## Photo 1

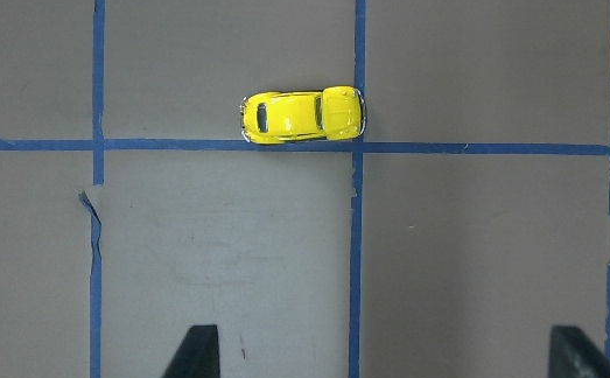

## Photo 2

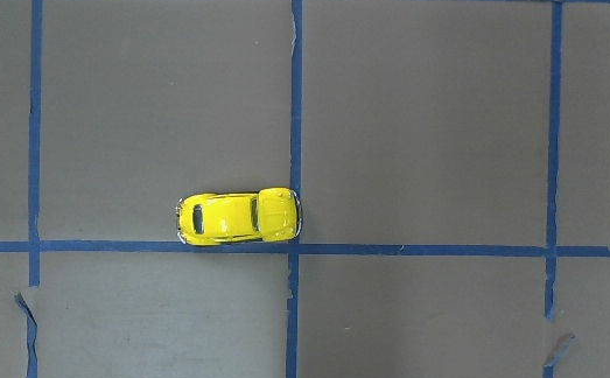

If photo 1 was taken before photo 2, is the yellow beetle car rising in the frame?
no
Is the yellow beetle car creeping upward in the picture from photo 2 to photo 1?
yes
